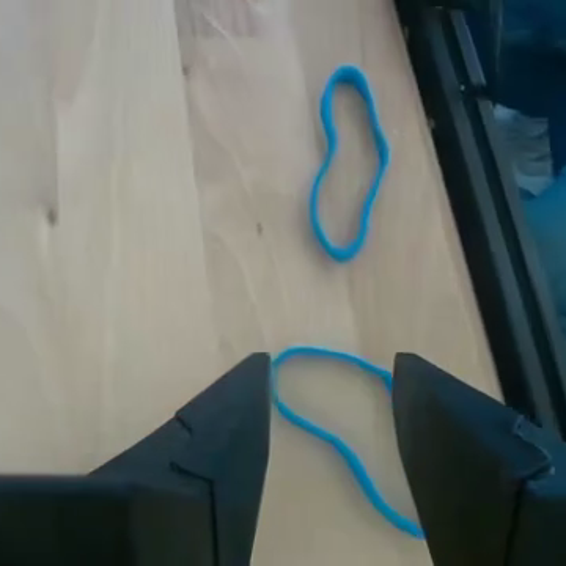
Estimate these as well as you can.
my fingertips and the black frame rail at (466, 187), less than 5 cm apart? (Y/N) N
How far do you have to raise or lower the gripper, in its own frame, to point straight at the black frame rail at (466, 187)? 2.5 cm up
